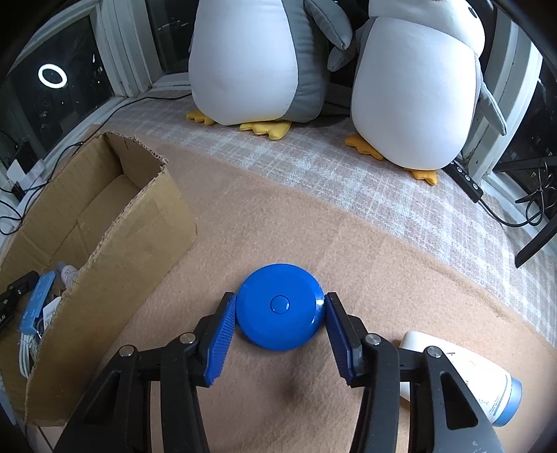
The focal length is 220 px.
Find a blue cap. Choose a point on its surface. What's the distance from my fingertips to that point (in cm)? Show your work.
Where the fingertips would meet: pixel (281, 301), depth ≈ 12.9 cm
Blue cap: pixel (279, 302), depth ≈ 11.1 cm
Ahead = object depth - fingertip depth = 11.1 - 12.9 = -1.8 cm
Right of the fingertips ≈ -0.1 cm
Down from the fingertips ≈ -0.5 cm
Straight-line distance = √(ahead² + right² + down²) = √((-1.8)² + (-0.1)² + (-0.5)²) = 1.9 cm
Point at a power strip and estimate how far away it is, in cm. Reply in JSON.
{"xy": [459, 175], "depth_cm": 17.3}
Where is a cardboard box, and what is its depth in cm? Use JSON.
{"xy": [113, 214], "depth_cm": 15.9}
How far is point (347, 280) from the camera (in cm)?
13.2
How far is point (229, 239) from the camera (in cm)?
14.9
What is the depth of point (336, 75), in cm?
22.4
